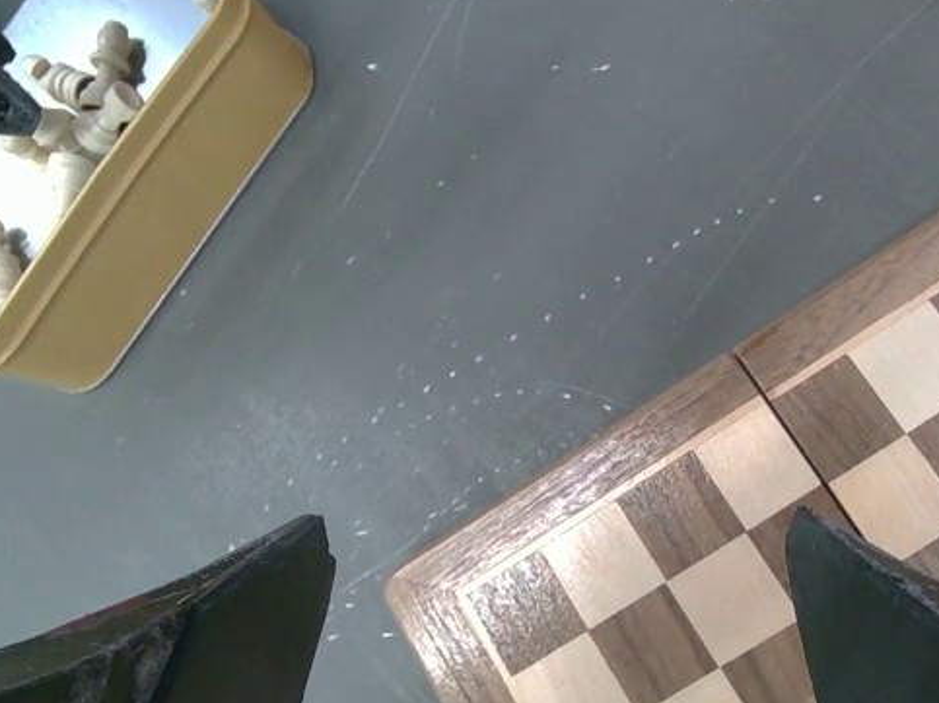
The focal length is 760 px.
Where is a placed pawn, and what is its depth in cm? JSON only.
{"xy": [98, 129], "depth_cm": 31.9}
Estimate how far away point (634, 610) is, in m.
0.242
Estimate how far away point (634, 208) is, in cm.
28.5
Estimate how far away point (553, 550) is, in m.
0.250
